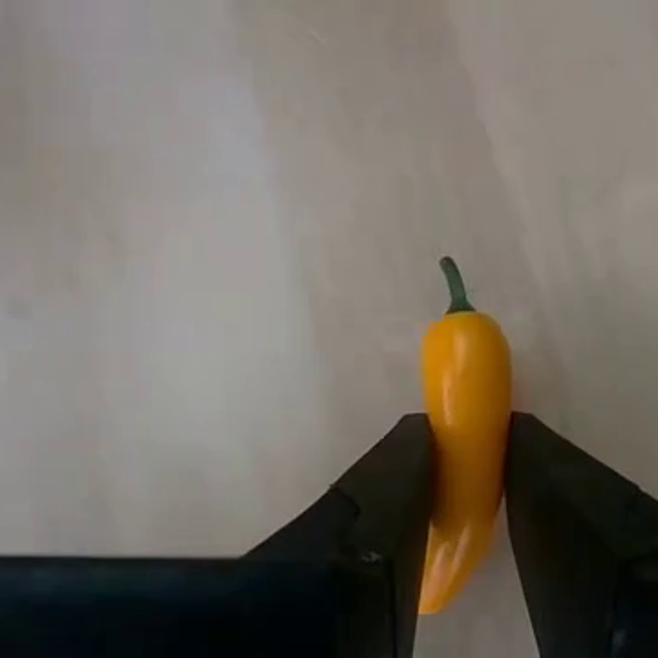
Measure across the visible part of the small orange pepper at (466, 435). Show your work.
Physical size ≈ 1.2 cm
Edge pixels: (434, 435), (507, 436)
Apparent size = √((507 - 434)² + (436 - 435)²) = 73 px
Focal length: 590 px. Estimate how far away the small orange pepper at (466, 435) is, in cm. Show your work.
Distance = focal length · physical size / apparent size = 590 · 1.2 / 73 = 9.7 cm
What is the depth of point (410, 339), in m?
0.119
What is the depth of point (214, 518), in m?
0.113
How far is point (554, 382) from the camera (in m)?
0.118
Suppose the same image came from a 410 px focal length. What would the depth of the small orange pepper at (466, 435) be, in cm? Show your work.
Distance = focal length · physical size / apparent size = 410 · 1.2 / 73 = 6.7 cm
